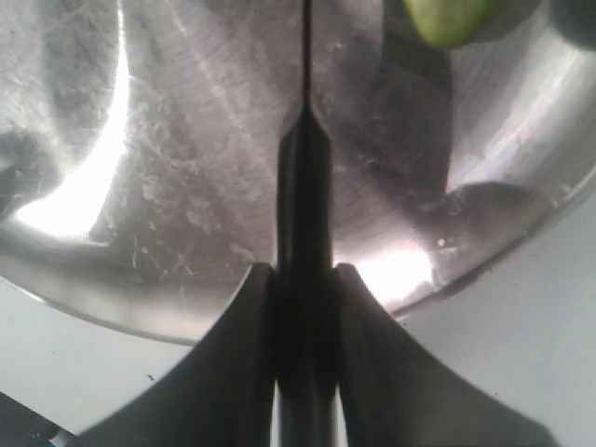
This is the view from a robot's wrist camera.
Operator: How far apart, point to point, are the surface at 339,291 and the surface at 477,355? Measure in centimeters.
Robot: Roughly 7.1cm.
Operator: Compared with the surface at 339,291, is the surface at 83,381 closer to the camera?
Robot: No.
Operator: Work out which of the surface at 406,345 and the surface at 325,284 is closer to the camera.
Robot: The surface at 406,345.
Operator: The surface at 42,329 is how far from the camera? Measure in centimeters.
Robot: Roughly 20.7cm.
Operator: Guess how far the surface at 182,381 is from the lens. Measure in centimeters.
Robot: Roughly 7.3cm.
Operator: I want to know how far the surface at 477,355 is from the camera. Measure in centimeters.
Robot: Roughly 14.7cm.
